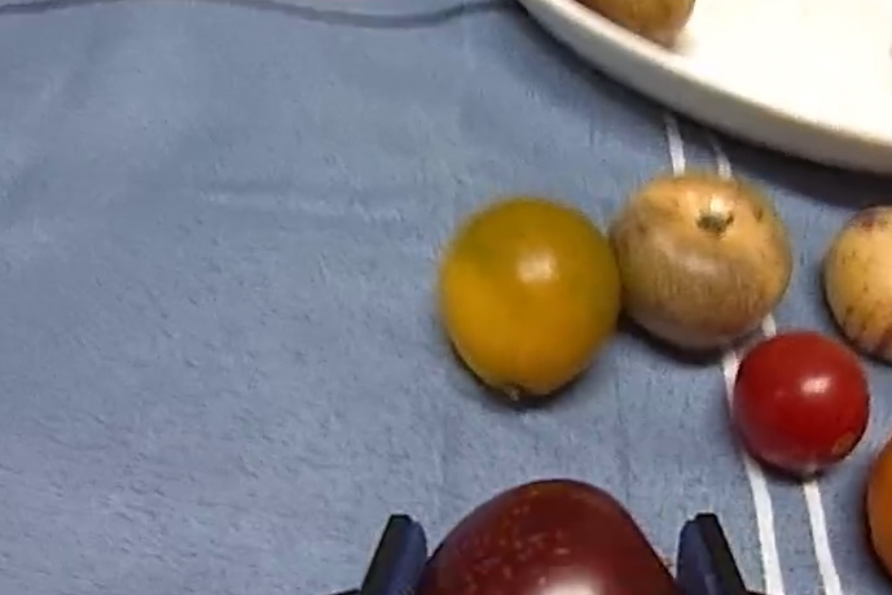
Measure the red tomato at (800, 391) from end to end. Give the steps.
True span ≈ 3.0 cm
Edge pixels: (800, 332), (800, 475)
Span in pixels = 475 - 332 = 143 px
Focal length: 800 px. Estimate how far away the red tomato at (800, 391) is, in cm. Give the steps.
Depth = focal length * true span / span in pixels = 800 * 3.0 / 143 = 16.8 cm
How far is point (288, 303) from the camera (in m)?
0.178
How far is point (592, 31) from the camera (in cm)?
21.5
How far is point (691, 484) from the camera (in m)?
0.165
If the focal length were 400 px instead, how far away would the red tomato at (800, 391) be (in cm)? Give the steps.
Depth = focal length * true span / span in pixels = 400 * 3.0 / 143 = 8.4 cm
